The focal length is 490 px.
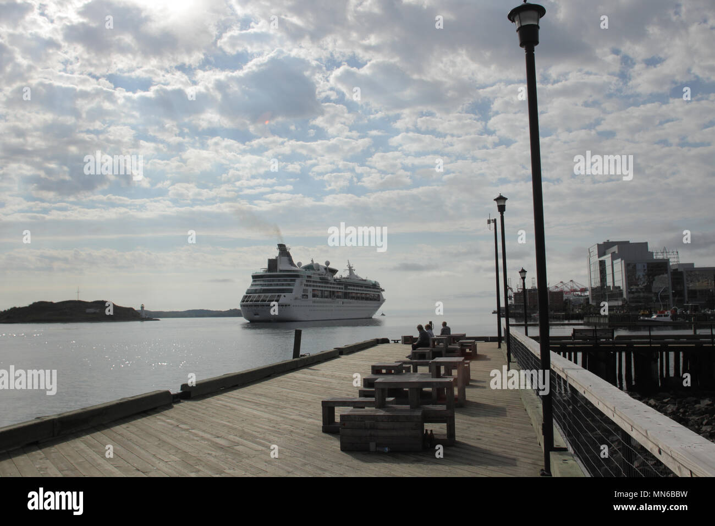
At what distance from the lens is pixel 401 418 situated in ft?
17.1

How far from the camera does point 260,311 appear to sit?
78.4 metres

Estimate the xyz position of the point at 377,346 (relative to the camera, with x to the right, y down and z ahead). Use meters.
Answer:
(0.80, 3.42, 20.12)

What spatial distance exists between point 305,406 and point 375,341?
13.4 meters

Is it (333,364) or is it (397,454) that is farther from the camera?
(333,364)

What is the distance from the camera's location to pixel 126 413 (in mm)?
6848

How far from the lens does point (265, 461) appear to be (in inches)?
194

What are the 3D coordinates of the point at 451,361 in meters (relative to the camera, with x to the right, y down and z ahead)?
(1.59, 1.67, 8.32)

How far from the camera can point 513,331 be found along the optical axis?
1401 centimetres

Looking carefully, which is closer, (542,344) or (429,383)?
(542,344)

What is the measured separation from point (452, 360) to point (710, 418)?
12.1m

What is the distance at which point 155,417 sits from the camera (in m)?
6.91

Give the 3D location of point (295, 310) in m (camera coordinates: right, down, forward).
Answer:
(-9.91, 7.62, 78.56)

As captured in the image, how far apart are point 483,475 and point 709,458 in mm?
2711

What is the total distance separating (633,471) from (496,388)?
5.29 meters

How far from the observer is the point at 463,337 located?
1723 cm

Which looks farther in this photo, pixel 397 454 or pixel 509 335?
pixel 509 335

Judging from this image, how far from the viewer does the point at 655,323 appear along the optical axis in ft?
227

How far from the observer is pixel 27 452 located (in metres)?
5.25

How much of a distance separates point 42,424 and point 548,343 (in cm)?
571
